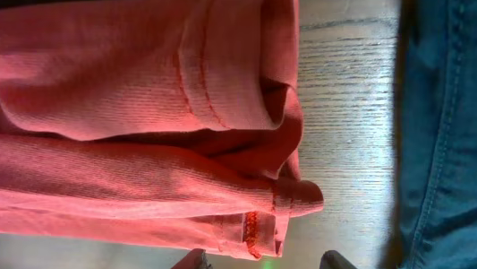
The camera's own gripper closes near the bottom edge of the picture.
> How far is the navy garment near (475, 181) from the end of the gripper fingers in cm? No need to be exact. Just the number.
7
